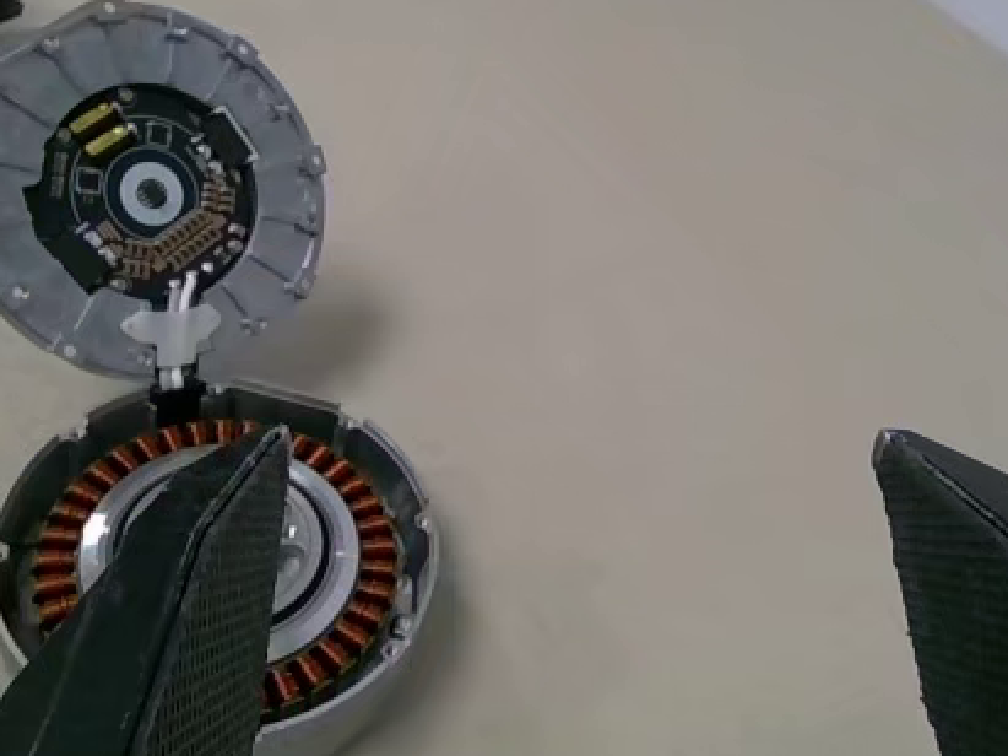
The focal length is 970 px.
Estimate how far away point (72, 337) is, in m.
0.208
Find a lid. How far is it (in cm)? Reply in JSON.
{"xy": [138, 202], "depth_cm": 22.4}
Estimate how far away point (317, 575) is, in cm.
19.8
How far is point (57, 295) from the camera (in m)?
0.207
